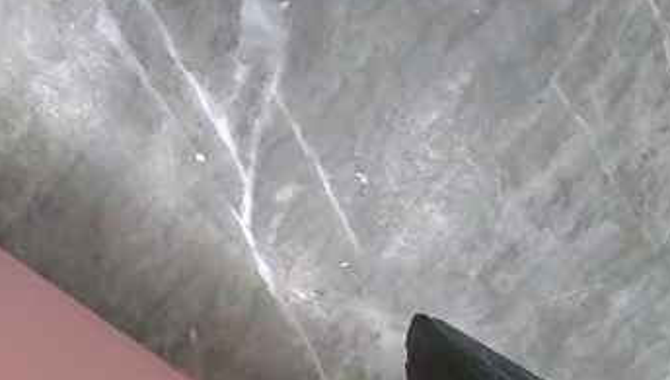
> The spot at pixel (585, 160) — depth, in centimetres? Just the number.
26.8
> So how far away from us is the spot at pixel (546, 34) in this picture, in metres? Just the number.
0.253
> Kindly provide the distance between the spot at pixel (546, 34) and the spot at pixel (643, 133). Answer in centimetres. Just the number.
4.3
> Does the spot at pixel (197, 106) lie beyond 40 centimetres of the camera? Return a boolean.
false
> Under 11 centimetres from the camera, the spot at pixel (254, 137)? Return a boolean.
false
